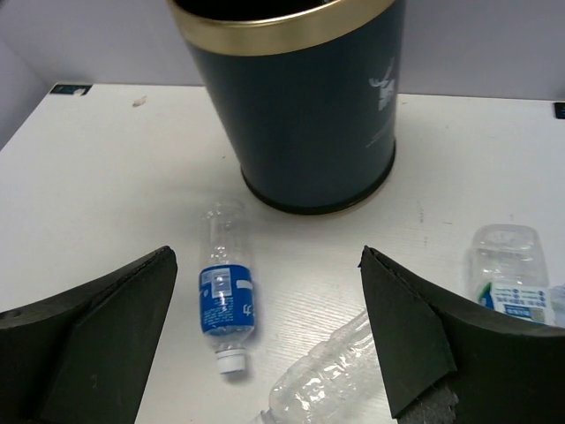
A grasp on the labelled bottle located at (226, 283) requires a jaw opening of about 0.061 metres.
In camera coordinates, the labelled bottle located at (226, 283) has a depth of 0.392 metres.
